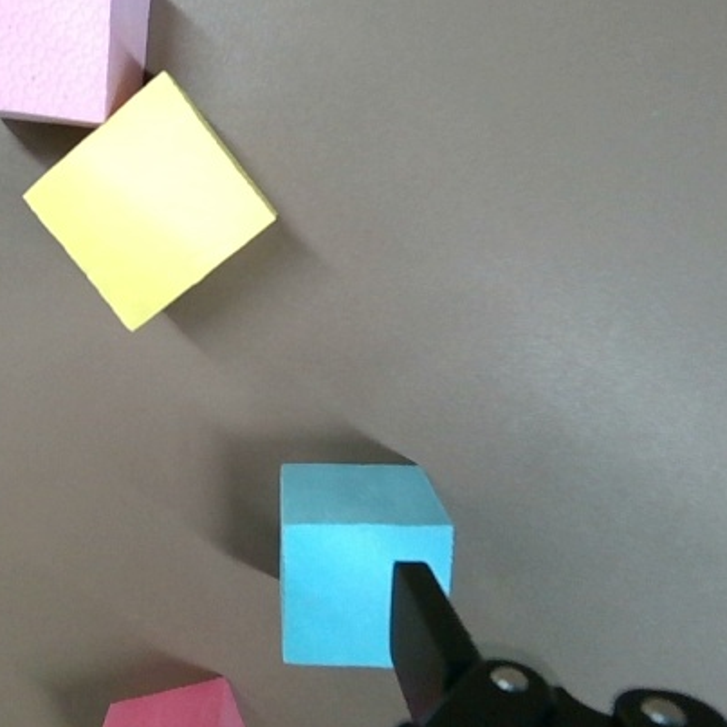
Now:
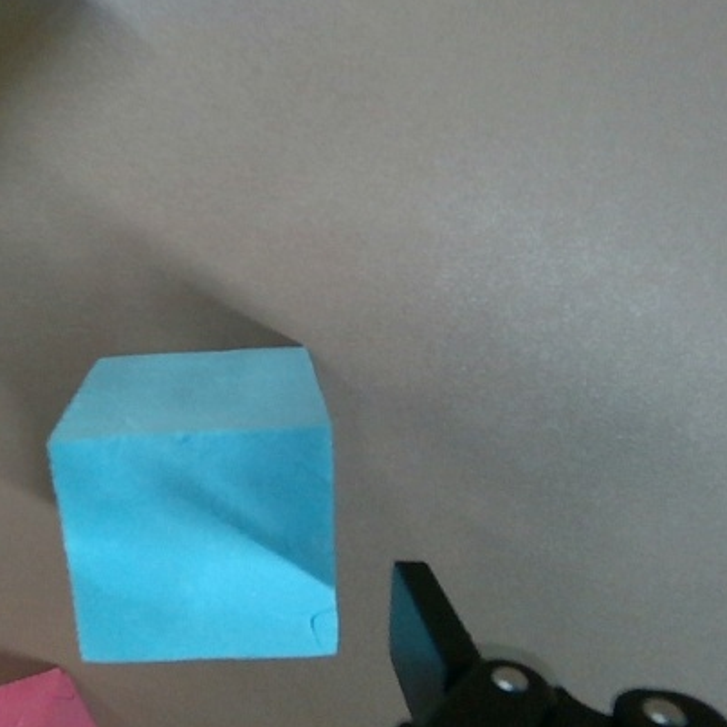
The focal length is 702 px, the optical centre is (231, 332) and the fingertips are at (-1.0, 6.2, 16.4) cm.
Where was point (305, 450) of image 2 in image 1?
[435, 539]
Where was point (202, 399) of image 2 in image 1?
[367, 502]
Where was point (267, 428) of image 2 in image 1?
[413, 524]
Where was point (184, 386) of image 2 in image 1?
[351, 491]
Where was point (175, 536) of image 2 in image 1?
[351, 587]
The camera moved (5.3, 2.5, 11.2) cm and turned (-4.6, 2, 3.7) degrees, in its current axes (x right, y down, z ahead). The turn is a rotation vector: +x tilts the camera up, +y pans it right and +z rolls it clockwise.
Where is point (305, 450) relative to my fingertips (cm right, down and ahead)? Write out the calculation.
Match in image 1: (435, 539)
Lens distortion: small
With the camera's turn undone = (435, 539) rotated by (4.6, -2, -3.7) degrees = (416, 465)
Parallax in x = 416 - 305 = 111 px
Pixels from centre = 416 - 231 = 185 px
Depth = (focal length * move right - pixels from centre * move ahead) / parallax = (702 * 5.3 - 185 * 11.2) / 111 = (3720.6 - 2072) / 111 = 1648.6 / 111 = 14.9 cm
Right of the camera = (x - centre x) * depth / focal length = (305 - 231) * 14.9 / 702 = 1.6 cm
Down from the camera = (y - centre y) * depth / focal length = (450 - 332) * 14.9 / 702 = 2.5 cm
Offset = (right, down, depth) - fingertips = (1.6, 2.5, 14.9) - (-1.0, 6.2, 16.4) = (2.6, -3.7, -1.5) cm
Between the fingers? no
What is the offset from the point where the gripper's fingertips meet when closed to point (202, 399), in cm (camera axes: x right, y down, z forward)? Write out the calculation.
Match in image 1: (367, 502)
Lens distortion: small
With the camera's turn undone = (367, 502) rotated by (4.6, -2, -3.7) degrees = (348, 434)
Parallax in x = 348 - 202 = 146 px
Pixels from centre = 348 - 231 = 117 px
Depth = (focal length * move right - pixels from centre * move ahead) / parallax = (702 * 5.3 - 117 * 11.2) / 146 = (3720.6 - 1310.4) / 146 = 2410.2 / 146 = 16.5 cm
Right of the camera = (x - centre x) * depth / focal length = (202 - 231) * 16.5 / 702 = -0.7 cm
Down from the camera = (y - centre y) * depth / focal length = (399 - 332) * 16.5 / 702 = 1.6 cm
Offset = (right, down, depth) - fingertips = (-0.7, 1.6, 16.5) - (-1.0, 6.2, 16.4) = (0.3, -4.6, 0.1) cm
Between the fingers? no
